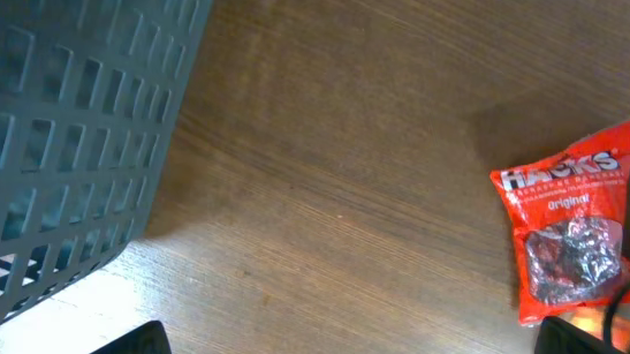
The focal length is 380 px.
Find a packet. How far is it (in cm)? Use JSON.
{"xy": [563, 193], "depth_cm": 31.2}
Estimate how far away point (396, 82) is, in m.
0.34
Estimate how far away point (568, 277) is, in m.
0.32
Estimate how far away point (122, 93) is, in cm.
24.4
